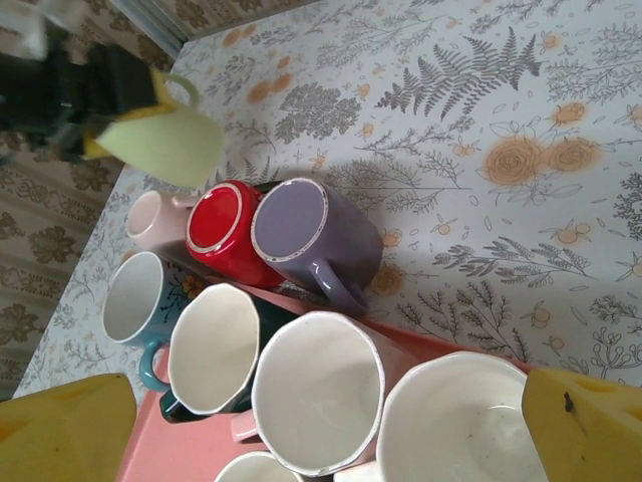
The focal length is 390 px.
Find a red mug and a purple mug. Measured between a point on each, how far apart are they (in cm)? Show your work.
Red mug: at (219, 221), depth ≈ 35.2 cm
Purple mug: at (311, 233), depth ≈ 28.9 cm
Offset in the image plane ≈ 8.6 cm
Depth offset = 35.2 - 28.9 = 6.3 cm
Distance = √(offset in the image plane² + depth offset²) = √(8.6² + 6.3²) = 10.7 cm
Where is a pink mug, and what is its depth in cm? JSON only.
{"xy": [328, 371], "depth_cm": 26.1}
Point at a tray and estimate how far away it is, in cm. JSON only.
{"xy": [191, 452], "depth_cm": 37.0}
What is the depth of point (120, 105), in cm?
30.0
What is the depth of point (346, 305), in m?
0.294
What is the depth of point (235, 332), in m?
0.296
